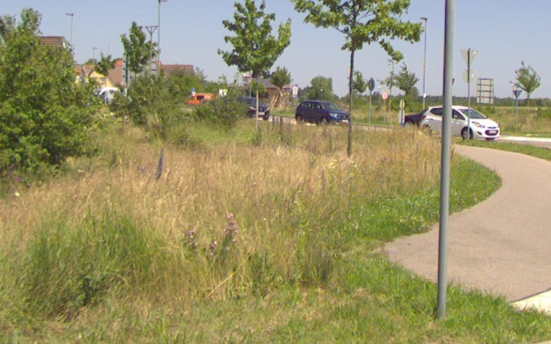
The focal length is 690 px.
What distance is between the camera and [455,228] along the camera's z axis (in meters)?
8.62

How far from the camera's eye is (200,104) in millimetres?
25143

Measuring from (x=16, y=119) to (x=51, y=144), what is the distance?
0.87 meters

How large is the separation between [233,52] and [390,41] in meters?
15.1

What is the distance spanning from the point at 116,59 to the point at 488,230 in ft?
186

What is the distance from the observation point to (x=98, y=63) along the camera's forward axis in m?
61.8

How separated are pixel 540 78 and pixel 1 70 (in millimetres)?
76498

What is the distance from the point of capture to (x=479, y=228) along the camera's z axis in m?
8.66

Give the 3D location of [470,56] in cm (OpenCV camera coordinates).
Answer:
(824, -469, 2874)

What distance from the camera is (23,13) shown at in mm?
10340

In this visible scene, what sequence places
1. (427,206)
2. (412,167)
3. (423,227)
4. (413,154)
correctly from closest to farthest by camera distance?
(423,227), (427,206), (412,167), (413,154)

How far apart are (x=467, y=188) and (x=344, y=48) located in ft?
19.1

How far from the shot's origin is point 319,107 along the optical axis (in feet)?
138

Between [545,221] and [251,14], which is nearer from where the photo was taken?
[545,221]

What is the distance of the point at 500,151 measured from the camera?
2390 centimetres

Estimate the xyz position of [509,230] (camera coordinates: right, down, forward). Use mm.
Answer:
(2886, 679, 8579)

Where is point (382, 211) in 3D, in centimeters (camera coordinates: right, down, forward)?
(143, 50, 920)

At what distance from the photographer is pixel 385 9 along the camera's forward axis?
1508 cm

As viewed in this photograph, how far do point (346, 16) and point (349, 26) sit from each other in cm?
34

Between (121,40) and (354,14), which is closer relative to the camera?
(354,14)

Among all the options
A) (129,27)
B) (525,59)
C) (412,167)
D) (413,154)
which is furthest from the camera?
(525,59)

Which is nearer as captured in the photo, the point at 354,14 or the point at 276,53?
the point at 354,14

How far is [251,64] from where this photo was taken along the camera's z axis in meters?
29.8
